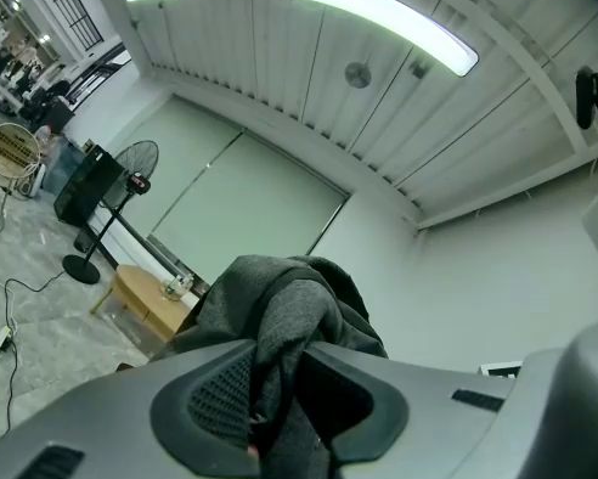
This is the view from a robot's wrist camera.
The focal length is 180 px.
How far back from the lens is the spot at pixel (396,281)? Roughly is fine. Estimated at 2.6 m.
How far back from the lens is the spot at pixel (169,326)? Roughly is fine. Estimated at 1.2 m.
How far back from the lens is the spot at pixel (147,232)? Roughly is fine. Estimated at 2.3 m.
